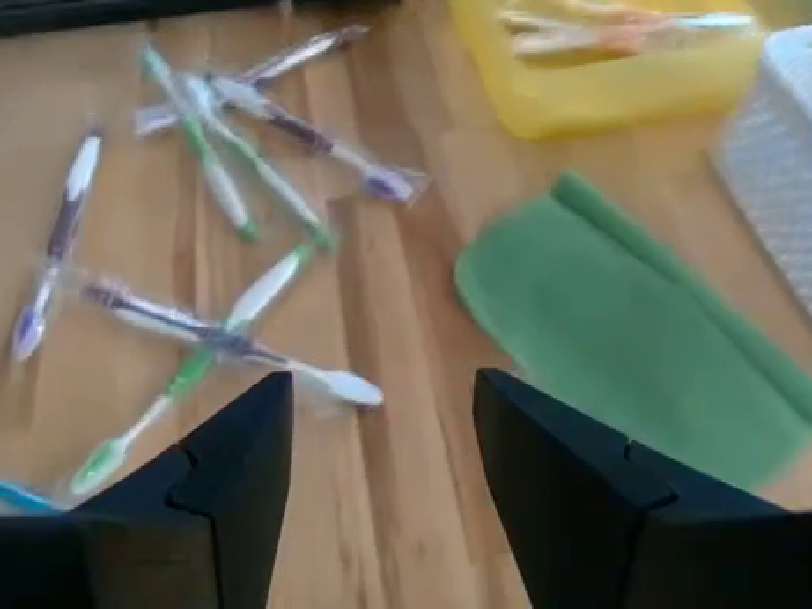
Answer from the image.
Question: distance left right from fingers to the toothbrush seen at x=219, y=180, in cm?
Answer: 9.1 centimeters left, approximately.

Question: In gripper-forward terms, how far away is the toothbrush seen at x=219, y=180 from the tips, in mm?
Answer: Around 287 millimeters forward.

